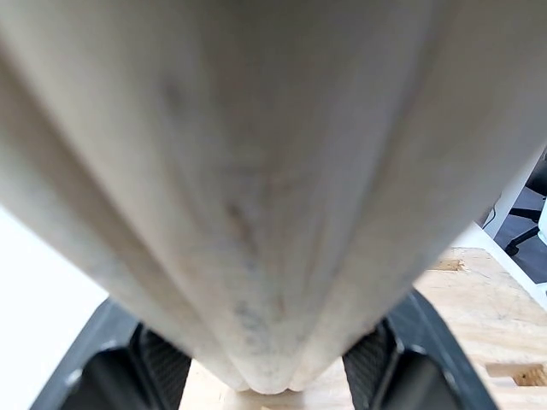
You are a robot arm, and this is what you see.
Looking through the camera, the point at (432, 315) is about 5.9 cm away.
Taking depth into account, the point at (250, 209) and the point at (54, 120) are 2.8 cm apart.
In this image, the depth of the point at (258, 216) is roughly 4.1 cm.
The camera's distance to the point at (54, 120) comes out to 3.3 cm.
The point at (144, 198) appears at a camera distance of 4.0 cm.
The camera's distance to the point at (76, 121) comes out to 3.3 cm.
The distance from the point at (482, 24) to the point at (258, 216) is 3.5 cm.
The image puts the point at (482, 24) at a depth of 2.8 cm.
